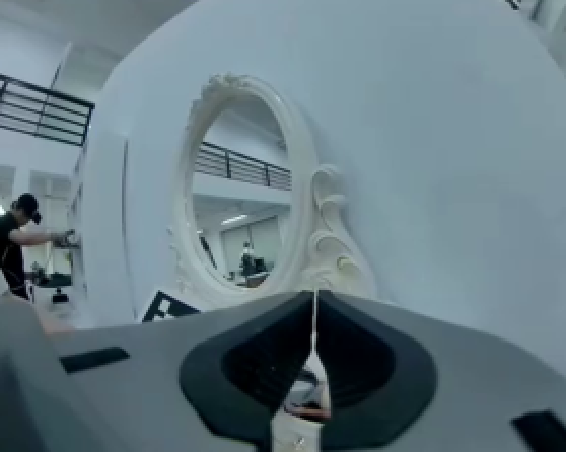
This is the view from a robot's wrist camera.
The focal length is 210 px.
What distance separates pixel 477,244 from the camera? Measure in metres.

0.286

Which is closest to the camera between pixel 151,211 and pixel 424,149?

pixel 424,149

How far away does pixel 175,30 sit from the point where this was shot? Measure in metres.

0.988

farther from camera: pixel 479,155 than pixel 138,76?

No.

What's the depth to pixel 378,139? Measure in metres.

0.369

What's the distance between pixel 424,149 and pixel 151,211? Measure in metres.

1.073

